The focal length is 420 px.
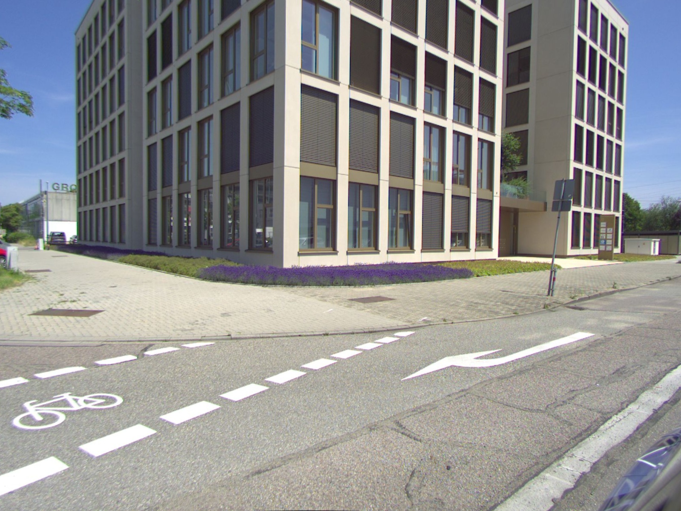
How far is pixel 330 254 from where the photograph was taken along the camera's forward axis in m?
18.0

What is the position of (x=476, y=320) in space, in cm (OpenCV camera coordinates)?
(286, 133, 919)

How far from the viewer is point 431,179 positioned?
23.2 metres

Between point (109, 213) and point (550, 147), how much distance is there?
38173 millimetres

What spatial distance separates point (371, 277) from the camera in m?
14.0

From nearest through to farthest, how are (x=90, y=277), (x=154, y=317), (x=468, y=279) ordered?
(x=154, y=317) < (x=90, y=277) < (x=468, y=279)

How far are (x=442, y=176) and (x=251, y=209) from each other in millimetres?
11179

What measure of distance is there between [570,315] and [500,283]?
5.60m

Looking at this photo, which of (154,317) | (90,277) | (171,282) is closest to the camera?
(154,317)

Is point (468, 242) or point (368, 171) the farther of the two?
point (468, 242)

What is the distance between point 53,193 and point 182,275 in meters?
58.5

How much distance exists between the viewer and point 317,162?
691 inches

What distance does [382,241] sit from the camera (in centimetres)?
2022

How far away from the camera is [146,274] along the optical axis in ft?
49.6

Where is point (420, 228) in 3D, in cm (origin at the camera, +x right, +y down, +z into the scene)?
(411, -133, 2217)

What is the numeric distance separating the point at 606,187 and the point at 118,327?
4525 centimetres

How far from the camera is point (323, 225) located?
18.4 metres

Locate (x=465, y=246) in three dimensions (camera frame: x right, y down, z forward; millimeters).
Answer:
(7396, -527, 25664)

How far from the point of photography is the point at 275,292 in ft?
38.4

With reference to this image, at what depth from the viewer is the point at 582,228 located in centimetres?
3794

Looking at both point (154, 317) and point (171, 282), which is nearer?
point (154, 317)

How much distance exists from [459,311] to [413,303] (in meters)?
1.18

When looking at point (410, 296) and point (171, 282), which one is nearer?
point (410, 296)
